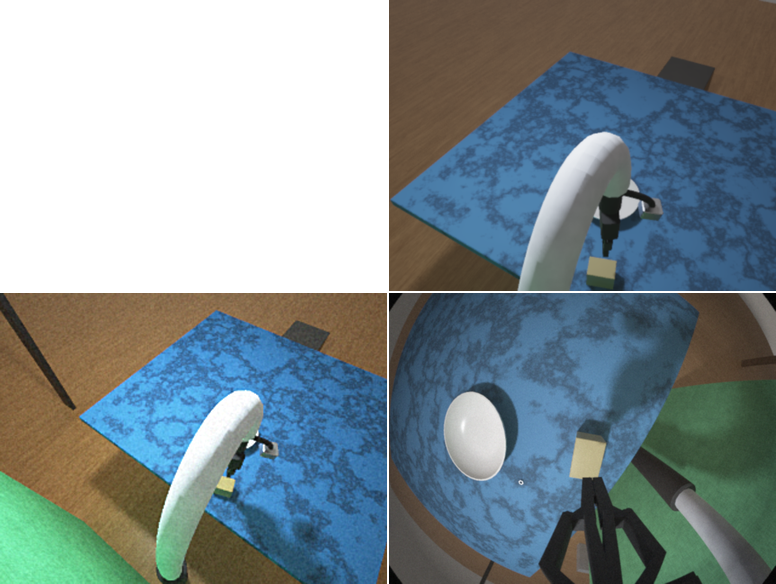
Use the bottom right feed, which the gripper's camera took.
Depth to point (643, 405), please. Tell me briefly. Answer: Roughly 0.260 metres from the viewpoint.
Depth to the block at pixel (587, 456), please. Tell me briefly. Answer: Roughly 0.219 metres from the viewpoint.
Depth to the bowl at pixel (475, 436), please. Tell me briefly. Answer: Roughly 0.263 metres from the viewpoint.
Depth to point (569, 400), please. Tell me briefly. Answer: Roughly 0.256 metres from the viewpoint.
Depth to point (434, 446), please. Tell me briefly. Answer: Roughly 0.269 metres from the viewpoint.
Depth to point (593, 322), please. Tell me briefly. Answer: Roughly 0.222 metres from the viewpoint.
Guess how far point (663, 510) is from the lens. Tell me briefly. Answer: 0.461 metres.
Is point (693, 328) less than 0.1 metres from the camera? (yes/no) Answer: No
